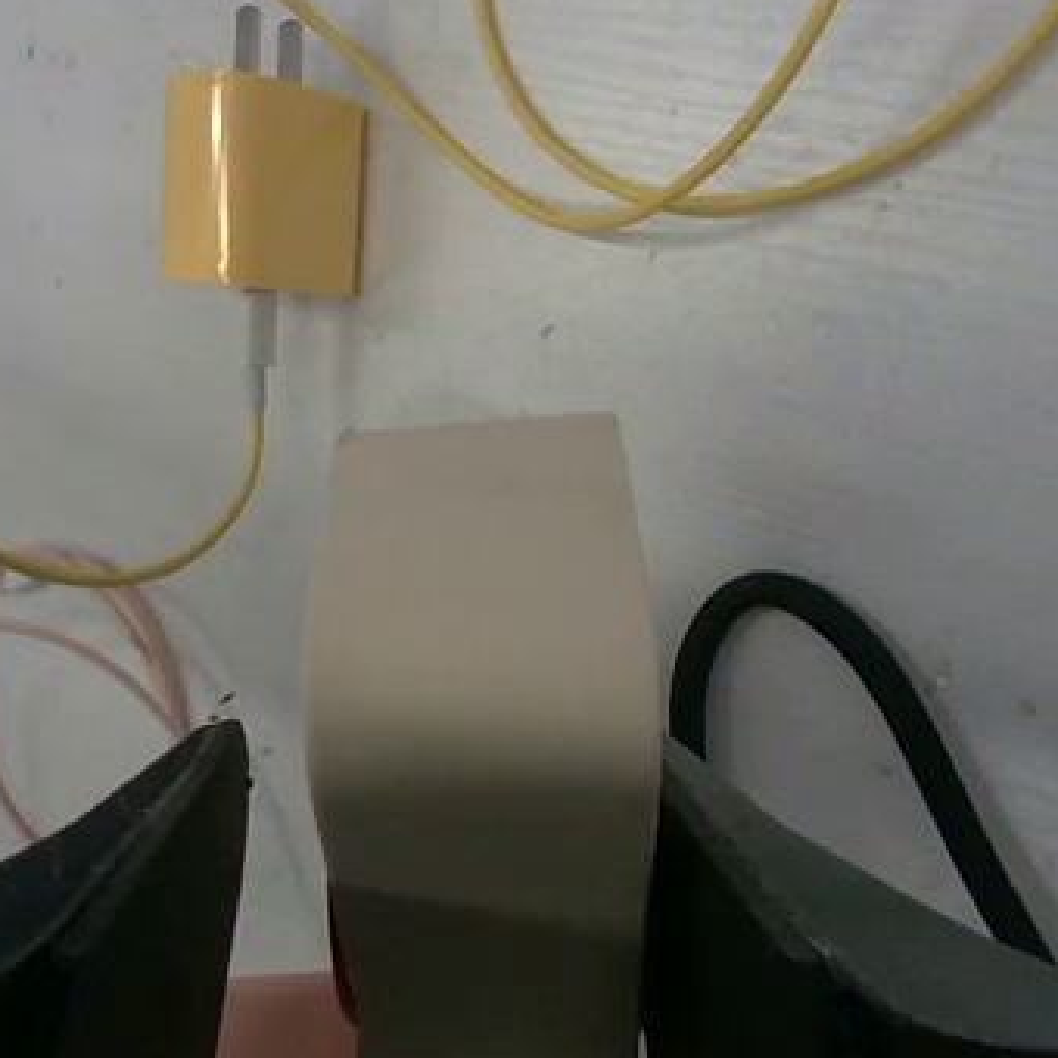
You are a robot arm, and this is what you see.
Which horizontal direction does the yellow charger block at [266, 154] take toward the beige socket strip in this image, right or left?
right
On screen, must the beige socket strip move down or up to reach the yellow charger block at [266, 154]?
up
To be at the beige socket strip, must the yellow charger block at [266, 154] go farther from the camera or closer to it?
closer
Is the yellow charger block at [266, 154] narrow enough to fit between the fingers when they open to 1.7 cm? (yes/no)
no
